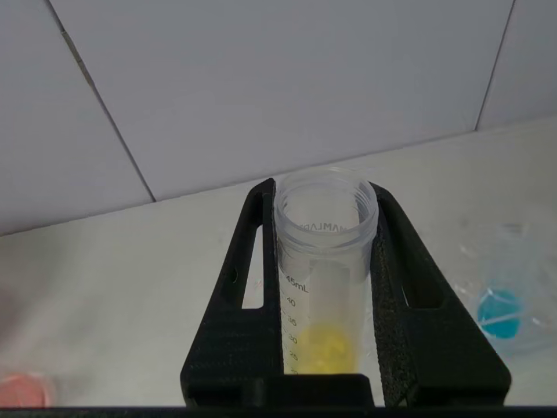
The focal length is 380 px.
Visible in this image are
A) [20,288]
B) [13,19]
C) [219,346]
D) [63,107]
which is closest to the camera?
[219,346]

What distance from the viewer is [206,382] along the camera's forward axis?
2.62 inches

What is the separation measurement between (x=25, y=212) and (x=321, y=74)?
0.363 m

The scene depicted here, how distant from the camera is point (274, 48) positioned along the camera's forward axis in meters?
0.345

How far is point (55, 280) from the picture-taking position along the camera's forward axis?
38.9 centimetres

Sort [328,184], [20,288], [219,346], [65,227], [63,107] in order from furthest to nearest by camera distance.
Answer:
[65,227]
[20,288]
[63,107]
[328,184]
[219,346]

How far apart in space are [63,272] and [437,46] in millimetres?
449

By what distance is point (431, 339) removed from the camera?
7.0 cm

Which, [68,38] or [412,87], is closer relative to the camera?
[68,38]

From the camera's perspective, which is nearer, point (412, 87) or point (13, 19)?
point (13, 19)

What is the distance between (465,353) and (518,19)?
1.385 ft

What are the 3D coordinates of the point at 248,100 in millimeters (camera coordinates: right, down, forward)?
(-30, -110, 378)

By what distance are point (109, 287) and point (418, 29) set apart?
393 millimetres

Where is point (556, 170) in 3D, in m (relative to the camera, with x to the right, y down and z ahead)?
(0.306, -0.042, 0.400)

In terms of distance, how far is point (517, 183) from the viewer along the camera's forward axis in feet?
1.294

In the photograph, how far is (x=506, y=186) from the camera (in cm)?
39.5

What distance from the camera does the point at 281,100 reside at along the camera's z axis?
1.261ft

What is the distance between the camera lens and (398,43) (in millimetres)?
361

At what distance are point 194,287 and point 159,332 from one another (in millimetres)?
51

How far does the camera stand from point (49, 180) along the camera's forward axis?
0.406 m

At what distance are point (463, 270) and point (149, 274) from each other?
0.985 ft

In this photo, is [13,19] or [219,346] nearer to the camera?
[219,346]

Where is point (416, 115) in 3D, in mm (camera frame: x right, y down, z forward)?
(159, -108, 426)
